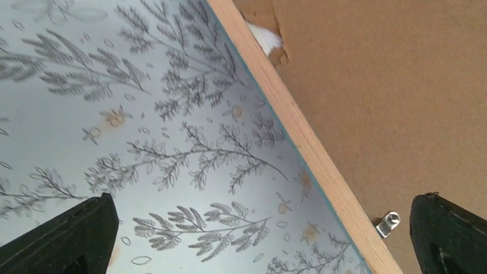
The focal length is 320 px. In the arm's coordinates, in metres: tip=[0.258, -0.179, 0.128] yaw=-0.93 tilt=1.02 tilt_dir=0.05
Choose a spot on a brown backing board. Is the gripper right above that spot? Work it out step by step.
Brown backing board: at (418, 7)
Where the gripper would land: (121, 213)
Gap right in the image ≈ 0.127 m
Gap up in the image ≈ 0.126 m
Image right, in the arm's axes = (cos(yaw), sin(yaw)) = (cos(-0.93), sin(-0.93)) = (0.598, -0.802)
Image up, in the arm's axes = (-sin(yaw), cos(yaw)) = (0.802, 0.598)
Move = gap right · image right + gap up · image up = 0.127 · (0.598, -0.802) + 0.126 · (0.802, 0.598) = (0.177, -0.027) m
Goal = tip + move = (0.258, -0.179) + (0.177, -0.027) = (0.435, -0.206) m
Length of the move = √(0.177² + (-0.027)²) = 0.179 m
Lined up (within 0.02 m)? 0.179 ≥ 0.02, so no
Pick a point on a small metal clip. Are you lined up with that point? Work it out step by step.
Small metal clip: at (389, 221)
Where the gripper would land: (121, 213)
Gap right in the image ≈ 0.126 m
Gap up in the image ≈ -0.005 m
Image right, in the arm's axes = (cos(yaw), sin(yaw)) = (cos(-0.93), sin(-0.93)) = (0.598, -0.802)
Image up, in the arm's axes = (-sin(yaw), cos(yaw)) = (0.802, 0.598)
Move = gap right · image right + gap up · image up = 0.126 · (0.598, -0.802) + (-0.005) · (0.802, 0.598) = (0.071, -0.104) m
Goal = tip + move = (0.258, -0.179) + (0.071, -0.104) = (0.329, -0.283) m
Length of the move = √(0.071² + (-0.104)²) = 0.126 m
Lined up (within 0.02 m)? 0.126 ≥ 0.02, so no
